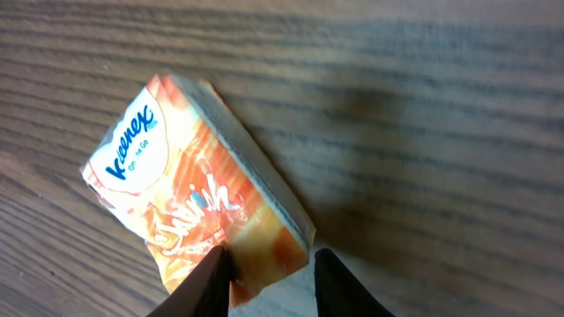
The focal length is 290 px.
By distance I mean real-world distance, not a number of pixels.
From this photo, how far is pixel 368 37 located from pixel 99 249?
0.151 meters

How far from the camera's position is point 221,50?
4.36 inches

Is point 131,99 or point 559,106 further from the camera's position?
point 131,99

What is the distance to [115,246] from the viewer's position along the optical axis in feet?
0.441

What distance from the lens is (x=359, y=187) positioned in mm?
102

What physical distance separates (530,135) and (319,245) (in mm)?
77

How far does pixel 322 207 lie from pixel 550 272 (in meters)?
0.074

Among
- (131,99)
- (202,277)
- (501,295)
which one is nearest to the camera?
(202,277)

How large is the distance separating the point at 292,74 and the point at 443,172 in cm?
6.2

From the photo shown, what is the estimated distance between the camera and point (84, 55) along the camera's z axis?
0.128m

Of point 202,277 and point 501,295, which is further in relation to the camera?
point 501,295

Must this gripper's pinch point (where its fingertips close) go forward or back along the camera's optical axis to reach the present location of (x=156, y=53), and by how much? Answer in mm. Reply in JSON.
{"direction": "forward", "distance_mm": 23}

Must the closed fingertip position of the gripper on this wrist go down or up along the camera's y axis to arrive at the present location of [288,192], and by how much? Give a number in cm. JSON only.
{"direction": "up", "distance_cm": 2.2}

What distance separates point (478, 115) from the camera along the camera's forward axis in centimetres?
9.1

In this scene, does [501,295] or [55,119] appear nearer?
[501,295]

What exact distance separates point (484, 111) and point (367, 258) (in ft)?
0.206

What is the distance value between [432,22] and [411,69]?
0.051 feet

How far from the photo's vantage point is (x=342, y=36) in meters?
0.099

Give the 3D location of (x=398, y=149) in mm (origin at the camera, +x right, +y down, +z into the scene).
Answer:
(41, -3, 98)

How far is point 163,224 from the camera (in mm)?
102

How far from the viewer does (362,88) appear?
0.324 feet

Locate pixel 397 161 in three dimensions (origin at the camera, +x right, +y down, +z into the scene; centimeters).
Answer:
(4.0, 0.1, 9.8)

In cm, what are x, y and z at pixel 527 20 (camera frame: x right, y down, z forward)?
(7.4, -4.1, 8.5)

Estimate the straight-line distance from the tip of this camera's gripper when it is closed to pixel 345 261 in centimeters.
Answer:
2.7

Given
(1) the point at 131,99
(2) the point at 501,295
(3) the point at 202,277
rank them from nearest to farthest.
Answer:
(3) the point at 202,277 → (2) the point at 501,295 → (1) the point at 131,99

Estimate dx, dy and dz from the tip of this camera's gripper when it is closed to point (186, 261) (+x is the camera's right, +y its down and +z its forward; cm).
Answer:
(-3.3, 0.2, 0.6)

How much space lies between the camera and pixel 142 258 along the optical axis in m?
0.131
